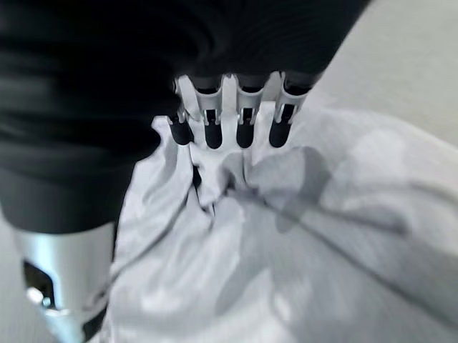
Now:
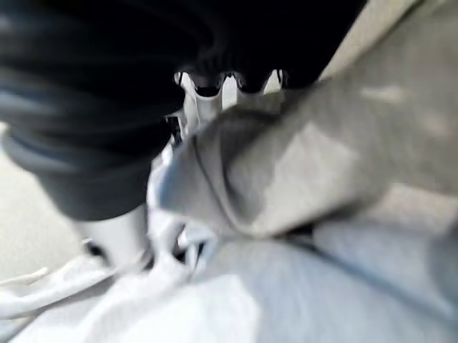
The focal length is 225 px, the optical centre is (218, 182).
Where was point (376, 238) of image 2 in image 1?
[307, 205]
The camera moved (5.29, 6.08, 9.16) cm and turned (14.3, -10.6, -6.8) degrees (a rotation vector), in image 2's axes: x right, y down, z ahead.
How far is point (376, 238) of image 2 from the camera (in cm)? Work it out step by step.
Match in image 1: (307, 205)
Lens distortion: small
Without the rotation = (307, 205) rotated by (-14.3, 10.6, 6.8) degrees = (361, 285)
Parallax in y = 285 − 238 = 47 px
Pixels from centre = 285 − 182 = 103 px
Depth = (focal length × move down − pixels from centre × move ahead) ÷ parallax = (225 × 6.08 − 103 × 9.16) ÷ 47 = (1368 − 943.48) ÷ 47 = 424.52 ÷ 47 = 9.0 cm
